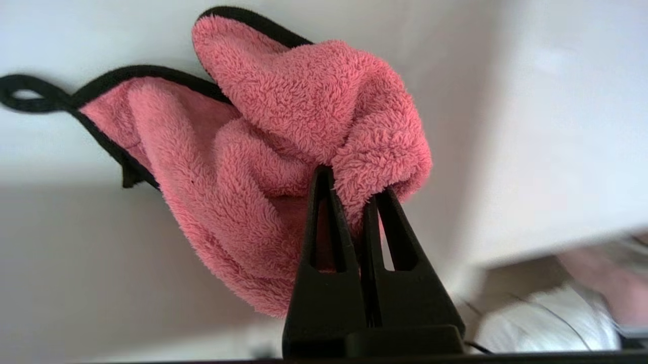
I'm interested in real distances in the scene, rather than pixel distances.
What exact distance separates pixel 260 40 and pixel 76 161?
13.9 centimetres

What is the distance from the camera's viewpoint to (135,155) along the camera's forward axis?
0.20 meters

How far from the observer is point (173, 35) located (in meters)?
0.19

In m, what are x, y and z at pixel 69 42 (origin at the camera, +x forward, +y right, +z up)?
(0.177, -0.141, 0.078)

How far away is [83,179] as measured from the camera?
0.675ft

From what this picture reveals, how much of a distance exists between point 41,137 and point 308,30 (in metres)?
0.17

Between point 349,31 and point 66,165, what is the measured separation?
0.19 m

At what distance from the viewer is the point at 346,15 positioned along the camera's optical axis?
18.9 centimetres

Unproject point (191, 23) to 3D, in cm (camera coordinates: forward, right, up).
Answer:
(18.8, -7.8, 9.3)

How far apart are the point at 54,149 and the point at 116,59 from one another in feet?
0.22

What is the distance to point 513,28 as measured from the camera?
21.4 centimetres

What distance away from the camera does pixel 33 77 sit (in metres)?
0.18

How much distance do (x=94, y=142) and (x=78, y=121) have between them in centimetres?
1.5

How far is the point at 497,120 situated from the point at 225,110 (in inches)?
7.57

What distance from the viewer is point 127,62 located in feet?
0.61

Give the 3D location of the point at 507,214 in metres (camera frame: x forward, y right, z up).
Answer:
(0.276, 0.155, -0.026)

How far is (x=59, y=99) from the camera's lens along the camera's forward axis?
18.4cm

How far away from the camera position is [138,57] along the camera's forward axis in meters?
0.19
